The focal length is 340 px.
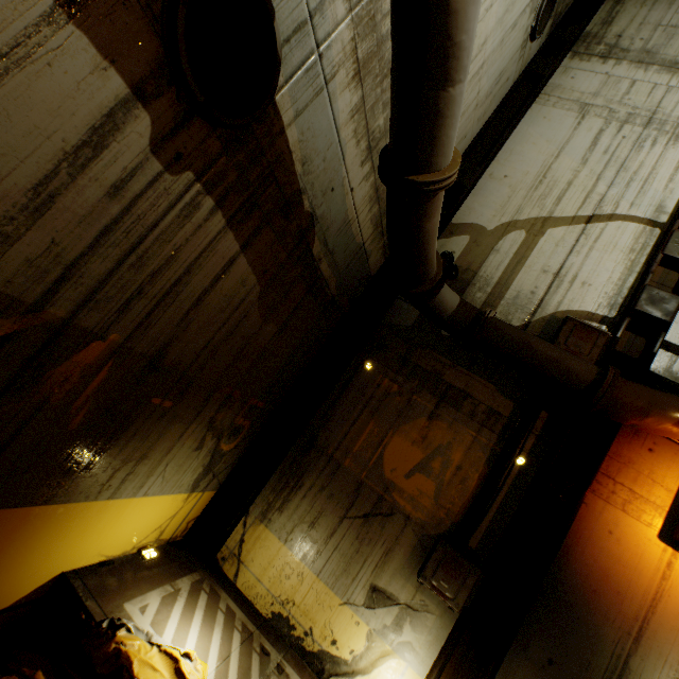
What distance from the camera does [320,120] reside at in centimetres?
302

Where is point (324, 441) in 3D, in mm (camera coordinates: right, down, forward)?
(-232, 1541, 5109)

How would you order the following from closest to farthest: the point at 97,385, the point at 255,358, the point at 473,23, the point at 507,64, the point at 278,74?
the point at 473,23, the point at 278,74, the point at 97,385, the point at 255,358, the point at 507,64

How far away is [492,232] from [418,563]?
5.15m

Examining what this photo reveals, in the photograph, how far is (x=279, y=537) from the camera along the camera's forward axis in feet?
15.6

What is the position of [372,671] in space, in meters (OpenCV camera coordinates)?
(0.40, 3.93, 4.02)

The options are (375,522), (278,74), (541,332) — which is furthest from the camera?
(541,332)

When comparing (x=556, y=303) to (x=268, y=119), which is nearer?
(x=268, y=119)

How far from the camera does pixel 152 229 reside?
2275 millimetres

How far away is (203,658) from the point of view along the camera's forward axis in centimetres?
332

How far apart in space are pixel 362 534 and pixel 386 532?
0.33 metres

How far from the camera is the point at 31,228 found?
5.77ft

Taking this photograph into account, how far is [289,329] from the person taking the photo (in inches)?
171

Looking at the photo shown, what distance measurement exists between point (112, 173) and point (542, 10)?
7598 mm

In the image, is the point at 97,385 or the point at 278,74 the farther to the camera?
the point at 97,385

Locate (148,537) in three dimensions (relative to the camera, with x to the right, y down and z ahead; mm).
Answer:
(-2307, 2384, 4090)

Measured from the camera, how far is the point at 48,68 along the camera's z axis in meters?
1.53

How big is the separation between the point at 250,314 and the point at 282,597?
12.4ft

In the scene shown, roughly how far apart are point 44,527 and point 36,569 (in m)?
0.51

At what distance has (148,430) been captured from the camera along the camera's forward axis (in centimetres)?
319

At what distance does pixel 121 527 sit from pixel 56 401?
2.04 m

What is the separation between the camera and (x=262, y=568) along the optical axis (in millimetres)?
4664

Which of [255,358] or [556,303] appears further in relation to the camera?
[556,303]
